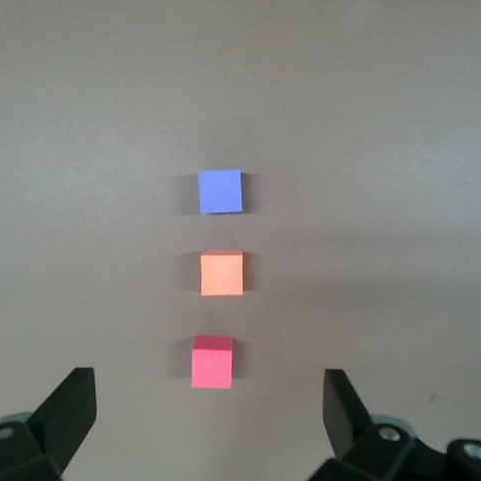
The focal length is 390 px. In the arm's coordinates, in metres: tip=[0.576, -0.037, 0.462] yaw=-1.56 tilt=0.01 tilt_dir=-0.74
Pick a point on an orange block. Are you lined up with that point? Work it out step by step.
Orange block: at (222, 266)
Where the gripper would land: (225, 264)
Error right in the image ≈ -0.003 m
Error up in the image ≈ -0.002 m
Image right, in the arm's axes = (cos(yaw), sin(yaw)) = (cos(-1.56), sin(-1.56)) = (0.011, -1.000)
Image up, in the arm's axes = (-sin(yaw), cos(yaw)) = (1.000, 0.011)
Move = error right × image right + error up × image up = -0.003 × (0.011, -1.000) + (-0.002) × (1.000, 0.011) = (-0.002, 0.003) m
Target = tip + move = (0.576, -0.037) + (-0.002, 0.003) = (0.574, -0.034) m
Distance to move = √((-0.002)² + 0.003²) = 0.004 m
Lined up (within 0.02 m)? 0.004 < 0.02, so yes
